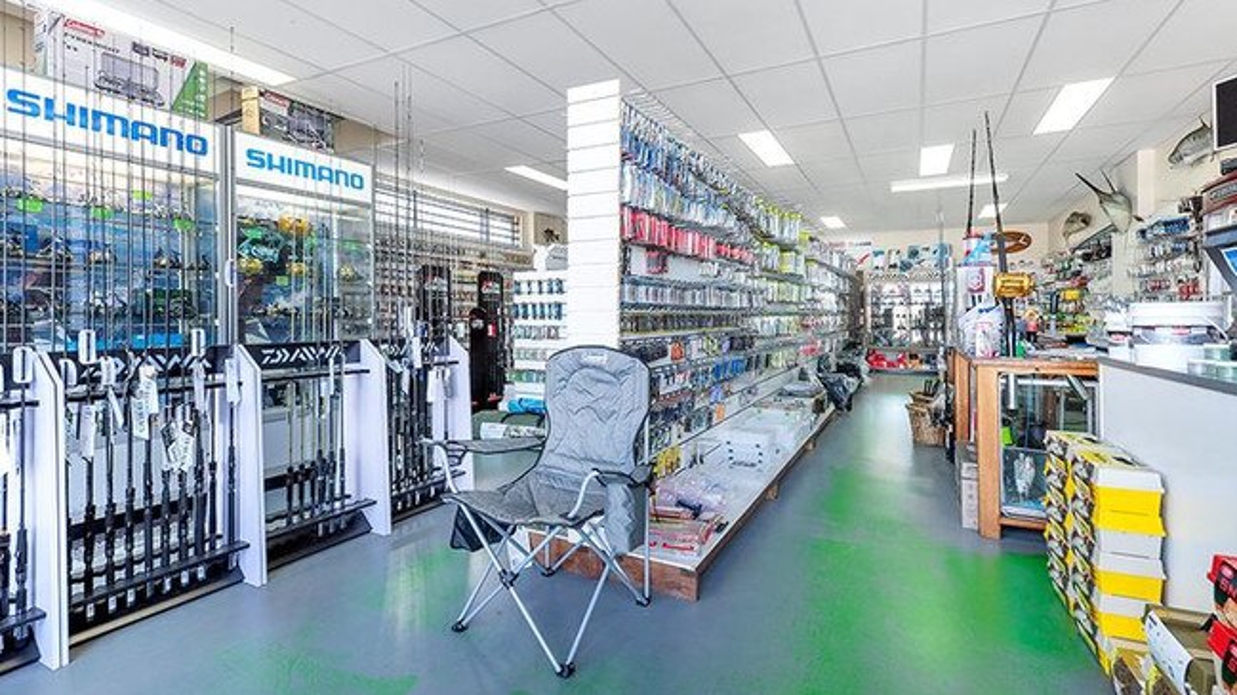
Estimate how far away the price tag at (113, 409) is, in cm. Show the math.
Edges: (111, 387), (119, 430)
Physical span ≈ 18.4 cm
Apparent span = sqrt((119 - 111)^2 + (430 - 387)^2) = 44 px
Focal length ≈ 600 px
Depth = focal length * physical span / apparent span = 600 * 18.4 / 44 = 250.9 cm
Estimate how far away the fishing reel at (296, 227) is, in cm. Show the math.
Edges: (275, 223), (312, 229)
Physical span ≈ 24.7 cm
Apparent span = sqrt((312 - 275)^2 + (229 - 223)^2) = 37 px
Depth = focal length * physical span / apparent span = 600 * 24.7 / 37 = 400.5 cm
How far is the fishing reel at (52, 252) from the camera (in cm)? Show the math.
Edges: (36, 255), (72, 255)
Physical span ≈ 17.9 cm
Apparent span = 72 - 36 = 36 px
Depth = focal length * physical span / apparent span = 600 * 17.9 / 36 = 298.3 cm
